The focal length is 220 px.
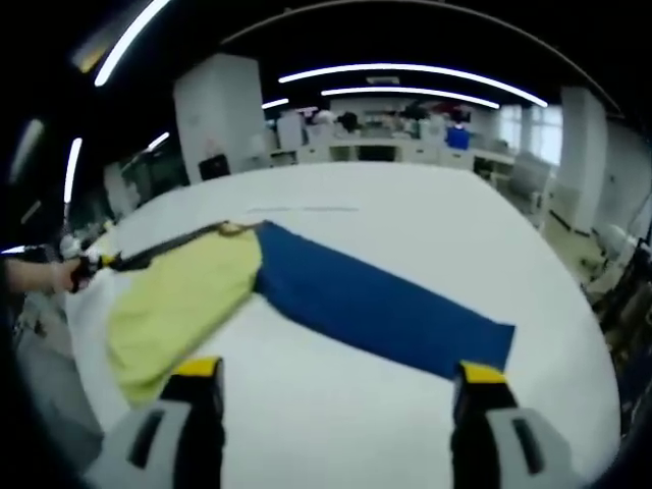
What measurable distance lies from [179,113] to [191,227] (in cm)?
314.7

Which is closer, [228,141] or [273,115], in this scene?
[228,141]

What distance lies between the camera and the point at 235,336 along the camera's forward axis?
0.681 ft

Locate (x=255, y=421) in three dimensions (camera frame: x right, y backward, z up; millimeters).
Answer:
(-66, -132, -132)

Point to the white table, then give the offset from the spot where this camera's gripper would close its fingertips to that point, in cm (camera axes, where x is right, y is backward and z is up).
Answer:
(408, 219), offset (13.1, -26.6, 13.9)

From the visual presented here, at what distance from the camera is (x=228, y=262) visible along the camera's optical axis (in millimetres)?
323

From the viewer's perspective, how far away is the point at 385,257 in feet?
0.99

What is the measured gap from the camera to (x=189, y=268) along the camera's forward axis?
0.32 metres

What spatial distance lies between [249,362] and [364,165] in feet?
2.91

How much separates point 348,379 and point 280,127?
2.64 m

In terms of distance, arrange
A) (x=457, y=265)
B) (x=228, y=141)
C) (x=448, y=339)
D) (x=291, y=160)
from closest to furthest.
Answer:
(x=448, y=339) → (x=457, y=265) → (x=228, y=141) → (x=291, y=160)

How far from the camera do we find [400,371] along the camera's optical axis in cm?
16.3

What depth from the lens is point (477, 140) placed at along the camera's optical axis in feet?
10.37

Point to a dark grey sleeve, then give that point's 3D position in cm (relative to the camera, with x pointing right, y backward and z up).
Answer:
(163,248), at (-43.5, -41.3, 3.7)

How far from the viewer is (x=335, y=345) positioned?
7.62 inches

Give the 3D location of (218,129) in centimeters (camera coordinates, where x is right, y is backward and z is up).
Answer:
(-151.1, -207.3, 172.3)

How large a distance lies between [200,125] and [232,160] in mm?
780

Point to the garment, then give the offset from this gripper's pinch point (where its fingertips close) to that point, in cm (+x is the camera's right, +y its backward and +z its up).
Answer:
(306,295), offset (-4.5, -11.7, 1.6)

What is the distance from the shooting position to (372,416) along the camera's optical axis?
0.437 feet

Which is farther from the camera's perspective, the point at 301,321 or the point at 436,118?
the point at 436,118
